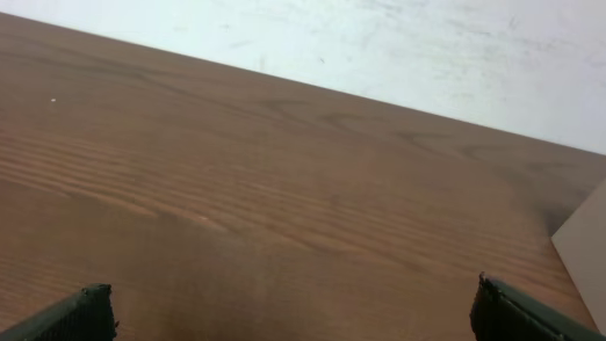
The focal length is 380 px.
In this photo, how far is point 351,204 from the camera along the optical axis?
0.389m

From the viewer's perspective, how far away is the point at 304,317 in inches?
10.73

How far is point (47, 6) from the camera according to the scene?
0.553 metres

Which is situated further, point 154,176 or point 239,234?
point 154,176

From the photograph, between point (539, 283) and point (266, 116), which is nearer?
point (539, 283)

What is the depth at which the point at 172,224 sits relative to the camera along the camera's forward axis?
1.019 feet

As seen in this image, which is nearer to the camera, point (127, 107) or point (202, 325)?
point (202, 325)

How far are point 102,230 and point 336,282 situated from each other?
0.621 ft

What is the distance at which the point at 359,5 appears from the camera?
0.532 metres

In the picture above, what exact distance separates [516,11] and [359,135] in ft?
0.913

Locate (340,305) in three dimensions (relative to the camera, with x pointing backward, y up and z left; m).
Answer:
(-0.288, -0.103, -0.028)

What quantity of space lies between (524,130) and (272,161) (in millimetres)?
462

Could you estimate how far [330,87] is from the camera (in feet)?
2.005

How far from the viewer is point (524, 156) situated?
58.2 cm

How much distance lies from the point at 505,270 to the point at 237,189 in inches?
10.52

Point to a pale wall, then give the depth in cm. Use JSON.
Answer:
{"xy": [377, 16], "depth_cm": 54.1}

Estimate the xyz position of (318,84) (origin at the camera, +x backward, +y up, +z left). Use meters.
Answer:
(-0.608, 0.139, -0.024)

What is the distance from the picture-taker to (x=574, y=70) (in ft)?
1.882
